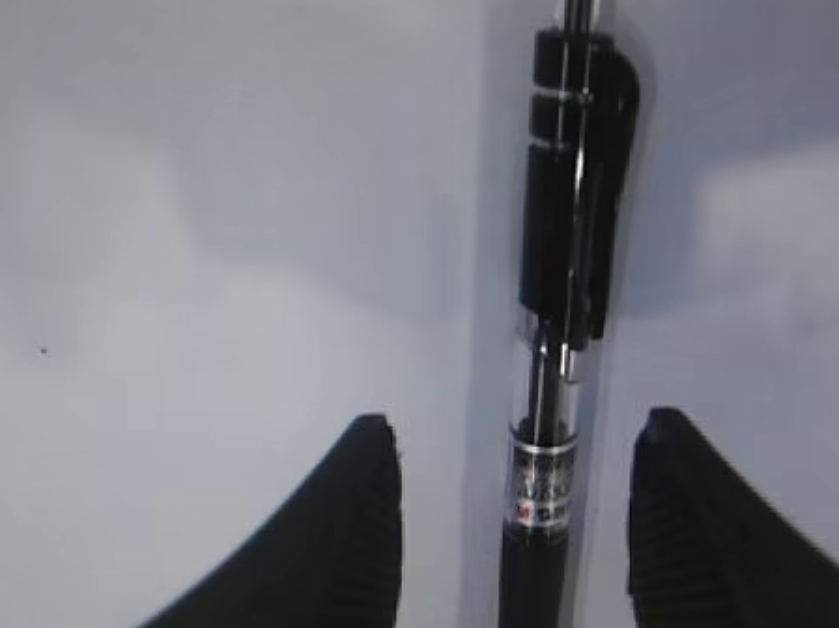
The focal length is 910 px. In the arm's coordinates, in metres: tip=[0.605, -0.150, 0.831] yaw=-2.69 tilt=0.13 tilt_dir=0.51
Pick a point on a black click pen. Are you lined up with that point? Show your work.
Black click pen: pixel (585, 85)
Spot straight below the gripper: (527, 335)
Gap right in the image ~ 0.008 m
Gap up in the image ~ 0.039 m
Image right, in the arm's axes = (cos(yaw), sin(yaw)) = (cos(-2.69), sin(-2.69)) = (-0.900, -0.436)
Image up, in the arm's axes = (-sin(yaw), cos(yaw)) = (0.436, -0.900)
Move = gap right * image right + gap up * image up = 0.008 * (-0.900, -0.436) + 0.039 * (0.436, -0.900) = (0.010, -0.039) m
Goal = tip + move = (0.605, -0.150) + (0.010, -0.039) = (0.615, -0.189) m
Distance to move = sqrt(0.010**2 + (-0.039)**2) = 0.040 m
Lined up (within 0.02 m)? 0.040 >= 0.02, so no
